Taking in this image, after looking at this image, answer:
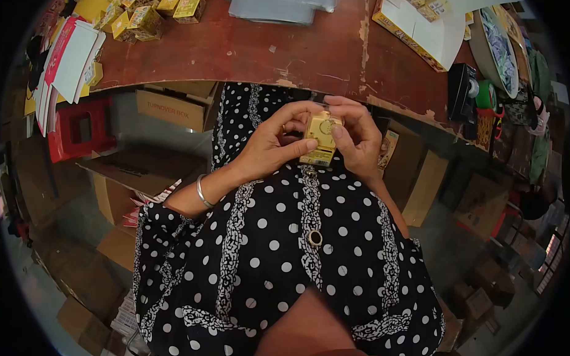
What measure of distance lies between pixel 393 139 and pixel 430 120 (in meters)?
0.495

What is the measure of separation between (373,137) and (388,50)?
218 millimetres

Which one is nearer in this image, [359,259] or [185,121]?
[359,259]

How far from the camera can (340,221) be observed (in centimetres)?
20.4

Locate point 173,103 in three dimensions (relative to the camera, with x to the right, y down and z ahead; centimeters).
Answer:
(-48.3, -31.6, 67.1)

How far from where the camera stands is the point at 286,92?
444 mm

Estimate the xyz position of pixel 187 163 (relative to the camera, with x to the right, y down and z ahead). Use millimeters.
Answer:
(-578, -83, 1030)

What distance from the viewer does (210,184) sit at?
11.23 inches

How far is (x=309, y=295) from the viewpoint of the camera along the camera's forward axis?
15.7cm

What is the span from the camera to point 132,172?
547 mm

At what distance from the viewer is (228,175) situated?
0.276m

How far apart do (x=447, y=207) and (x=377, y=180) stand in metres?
1.329

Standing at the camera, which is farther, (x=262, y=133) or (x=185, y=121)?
(x=185, y=121)

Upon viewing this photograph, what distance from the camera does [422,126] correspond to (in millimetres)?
984

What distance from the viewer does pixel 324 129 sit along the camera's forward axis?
9.96 inches

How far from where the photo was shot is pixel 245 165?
266 millimetres

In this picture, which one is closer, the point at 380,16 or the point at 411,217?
the point at 380,16

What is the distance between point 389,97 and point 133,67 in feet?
1.758

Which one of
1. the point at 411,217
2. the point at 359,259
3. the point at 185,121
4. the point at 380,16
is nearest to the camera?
the point at 359,259

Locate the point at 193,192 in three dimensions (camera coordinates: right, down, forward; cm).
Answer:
(-16.4, 2.7, 31.2)

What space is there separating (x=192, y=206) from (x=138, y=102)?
73.5cm

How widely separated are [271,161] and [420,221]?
99.7cm

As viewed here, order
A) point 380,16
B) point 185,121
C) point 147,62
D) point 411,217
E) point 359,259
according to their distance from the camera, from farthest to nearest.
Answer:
point 411,217
point 185,121
point 147,62
point 380,16
point 359,259
